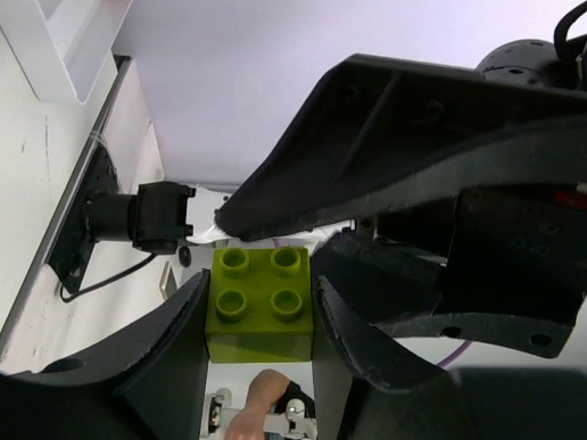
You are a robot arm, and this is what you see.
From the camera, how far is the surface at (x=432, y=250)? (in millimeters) 197 mm.
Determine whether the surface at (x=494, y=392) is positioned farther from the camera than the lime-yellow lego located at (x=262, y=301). No.
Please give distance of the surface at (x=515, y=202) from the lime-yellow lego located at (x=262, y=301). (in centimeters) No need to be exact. 10 cm.
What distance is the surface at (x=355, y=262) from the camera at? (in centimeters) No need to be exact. 19 cm.
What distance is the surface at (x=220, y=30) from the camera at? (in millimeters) 668 mm.
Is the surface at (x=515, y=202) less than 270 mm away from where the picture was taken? Yes.
